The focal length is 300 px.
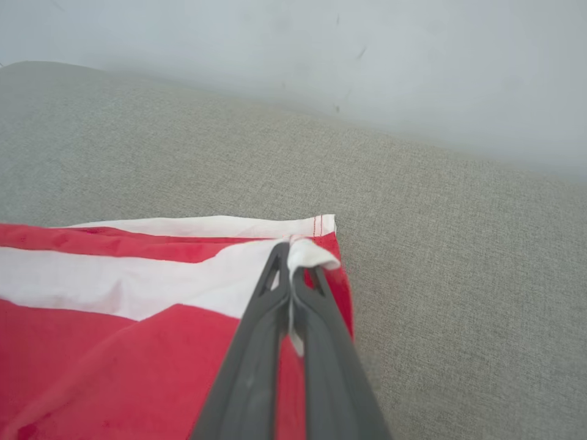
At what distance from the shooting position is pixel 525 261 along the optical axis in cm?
20.9

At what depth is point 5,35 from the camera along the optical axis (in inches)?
27.21

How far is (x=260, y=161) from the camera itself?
291mm

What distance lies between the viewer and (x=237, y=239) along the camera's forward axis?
0.228 m

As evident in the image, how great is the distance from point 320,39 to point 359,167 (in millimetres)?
226

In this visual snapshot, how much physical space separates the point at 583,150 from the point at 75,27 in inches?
33.00

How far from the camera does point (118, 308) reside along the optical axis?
7.83 inches

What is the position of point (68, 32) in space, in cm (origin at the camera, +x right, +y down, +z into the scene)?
(-43.2, -36.1, 59.9)

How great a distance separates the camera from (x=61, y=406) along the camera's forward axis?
0.170m

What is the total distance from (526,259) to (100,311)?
0.301 metres

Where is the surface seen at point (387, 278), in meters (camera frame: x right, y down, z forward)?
(0.067, 0.041, 0.208)

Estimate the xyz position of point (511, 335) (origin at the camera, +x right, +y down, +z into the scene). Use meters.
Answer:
(0.138, 0.073, 0.179)

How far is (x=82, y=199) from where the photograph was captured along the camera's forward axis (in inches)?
10.86

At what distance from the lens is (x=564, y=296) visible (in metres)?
0.192

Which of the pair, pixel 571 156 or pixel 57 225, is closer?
pixel 57 225

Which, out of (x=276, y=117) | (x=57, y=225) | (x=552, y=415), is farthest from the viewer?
(x=276, y=117)

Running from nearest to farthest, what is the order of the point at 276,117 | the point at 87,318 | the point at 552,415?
the point at 552,415
the point at 87,318
the point at 276,117

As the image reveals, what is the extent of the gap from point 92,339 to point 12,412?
2.36 inches

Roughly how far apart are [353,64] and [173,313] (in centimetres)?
37.7

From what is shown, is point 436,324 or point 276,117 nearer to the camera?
point 436,324

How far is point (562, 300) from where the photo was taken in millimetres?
190

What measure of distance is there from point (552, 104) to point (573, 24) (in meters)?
0.083

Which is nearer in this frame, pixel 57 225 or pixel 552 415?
pixel 552 415
